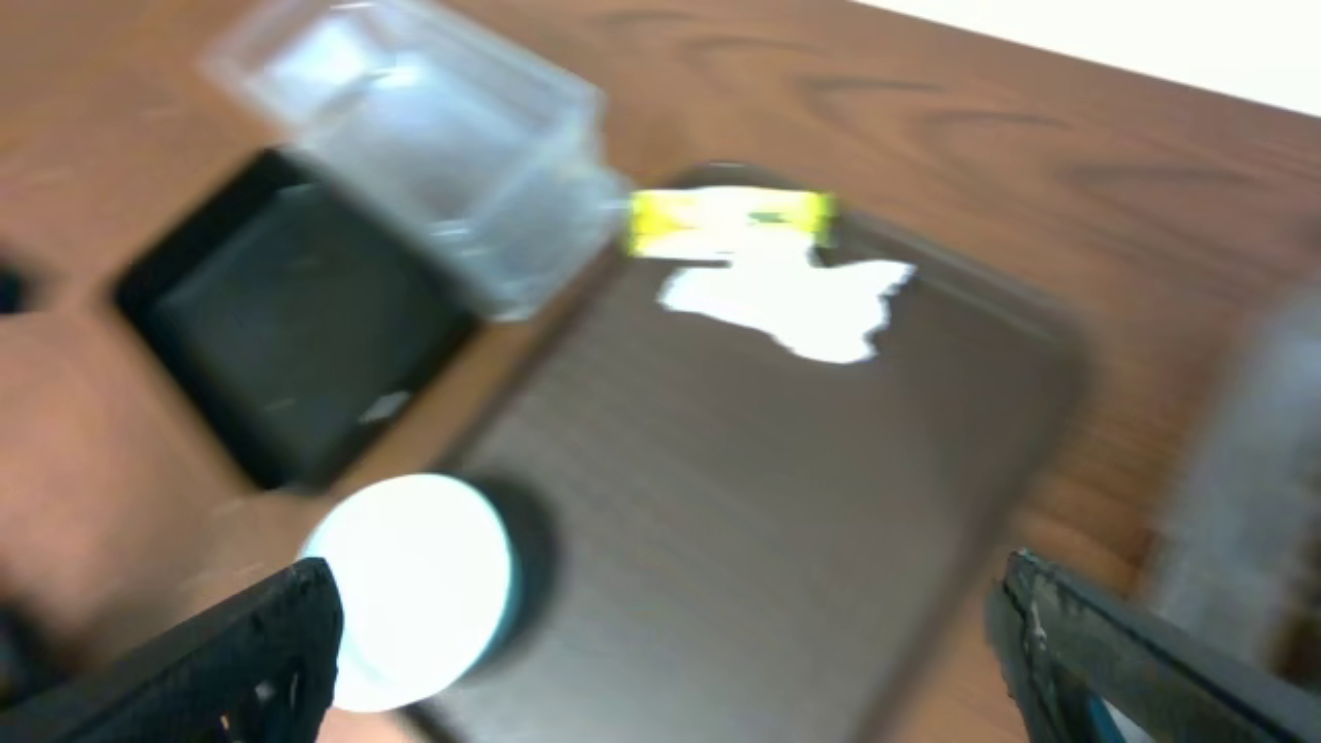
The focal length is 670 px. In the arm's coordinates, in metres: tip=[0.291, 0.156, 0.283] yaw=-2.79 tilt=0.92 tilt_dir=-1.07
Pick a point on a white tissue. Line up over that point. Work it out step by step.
White tissue: pixel (814, 306)
Where the gripper would land: (758, 687)
Error right in the picture ≈ 0.048 m
Error up in the picture ≈ 0.211 m
Picture right, in the arm's axes = (cos(yaw), sin(yaw)) = (cos(-2.79), sin(-2.79)) = (-0.939, -0.344)
Picture up, in the arm's axes = (-sin(yaw), cos(yaw)) = (0.344, -0.939)
Move = error right × picture right + error up × picture up = 0.048 × (-0.939, -0.344) + 0.211 × (0.344, -0.939) = (0.028, -0.215) m
Goal = tip + move = (0.291, 0.156) + (0.028, -0.215) = (0.319, -0.059) m
Distance to move = √(0.028² + (-0.215)²) = 0.217 m
Lined up before the move (within 0.02 m)? 0.217 ≥ 0.02, so no
